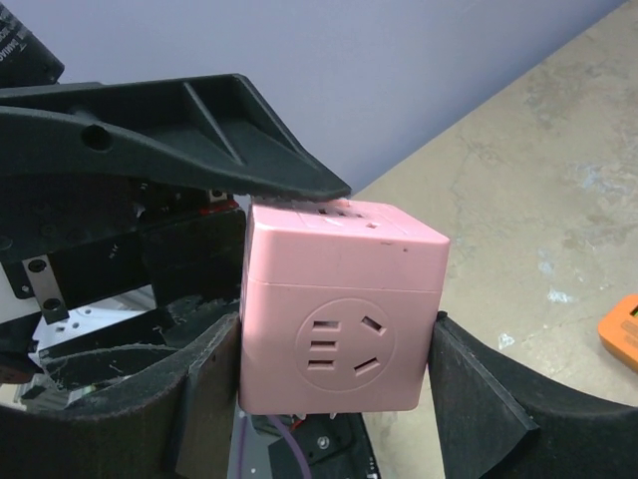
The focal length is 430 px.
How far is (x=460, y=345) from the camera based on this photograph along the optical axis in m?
0.108

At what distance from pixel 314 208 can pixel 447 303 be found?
15.58 inches

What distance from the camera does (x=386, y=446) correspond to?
1.484ft

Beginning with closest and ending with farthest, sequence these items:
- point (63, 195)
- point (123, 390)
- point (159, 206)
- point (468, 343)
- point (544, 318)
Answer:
point (123, 390) → point (468, 343) → point (63, 195) → point (159, 206) → point (544, 318)

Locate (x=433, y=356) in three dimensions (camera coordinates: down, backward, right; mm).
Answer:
(36, -132, 36)

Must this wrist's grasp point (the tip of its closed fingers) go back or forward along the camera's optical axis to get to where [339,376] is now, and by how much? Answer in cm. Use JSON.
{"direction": "back", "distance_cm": 1.9}

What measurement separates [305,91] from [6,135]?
20.07 inches

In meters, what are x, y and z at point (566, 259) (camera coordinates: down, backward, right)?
(0.022, -0.440, 0.261)

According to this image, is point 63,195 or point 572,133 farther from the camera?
point 572,133

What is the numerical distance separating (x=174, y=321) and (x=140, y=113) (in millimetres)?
88

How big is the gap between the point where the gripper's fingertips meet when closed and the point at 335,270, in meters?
0.032

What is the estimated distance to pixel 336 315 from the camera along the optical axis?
124mm

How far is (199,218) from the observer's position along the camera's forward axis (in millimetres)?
199

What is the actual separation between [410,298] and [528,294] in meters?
0.375

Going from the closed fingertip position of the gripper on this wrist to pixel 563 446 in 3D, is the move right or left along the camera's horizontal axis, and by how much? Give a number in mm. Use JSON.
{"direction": "right", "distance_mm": 27}

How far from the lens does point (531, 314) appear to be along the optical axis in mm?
433

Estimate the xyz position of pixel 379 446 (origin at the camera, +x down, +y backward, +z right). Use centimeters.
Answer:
(22.2, -45.6, 6.5)

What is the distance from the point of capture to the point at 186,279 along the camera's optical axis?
20.6cm

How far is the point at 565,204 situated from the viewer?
0.472 metres

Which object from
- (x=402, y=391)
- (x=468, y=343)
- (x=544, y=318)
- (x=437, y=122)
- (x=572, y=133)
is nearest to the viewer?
(x=468, y=343)

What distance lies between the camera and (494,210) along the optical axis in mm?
526

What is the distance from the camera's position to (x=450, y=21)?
580mm

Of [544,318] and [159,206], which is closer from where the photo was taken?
[159,206]

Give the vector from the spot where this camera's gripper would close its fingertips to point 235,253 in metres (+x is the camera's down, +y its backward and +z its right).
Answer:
(-0.021, -0.069, -0.047)

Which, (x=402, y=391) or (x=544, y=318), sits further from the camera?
(x=544, y=318)

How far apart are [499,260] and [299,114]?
1.123ft

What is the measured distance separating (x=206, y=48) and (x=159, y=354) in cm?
47.1
